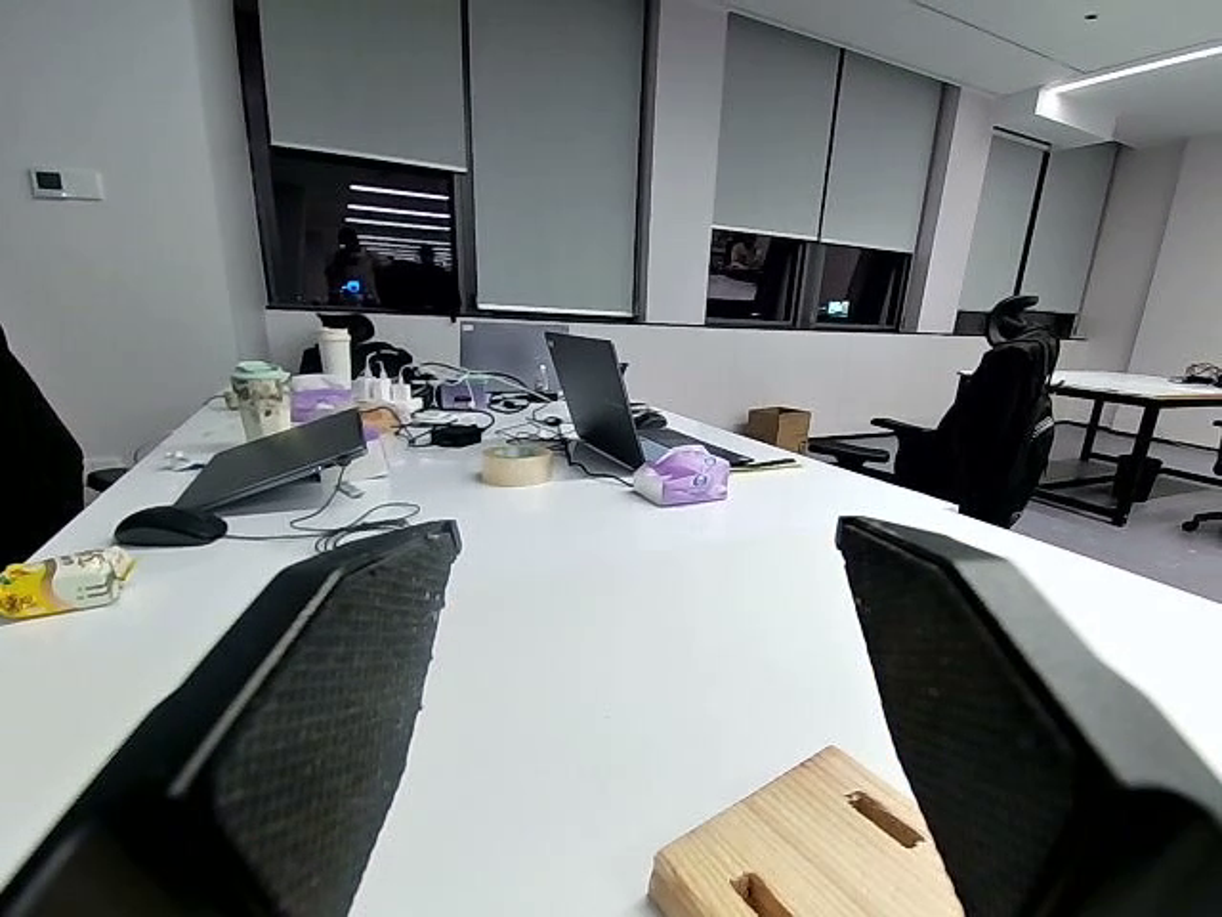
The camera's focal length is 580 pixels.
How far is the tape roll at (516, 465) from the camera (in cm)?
90.3
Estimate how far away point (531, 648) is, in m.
0.471
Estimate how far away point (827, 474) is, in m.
1.041
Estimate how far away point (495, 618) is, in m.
0.513
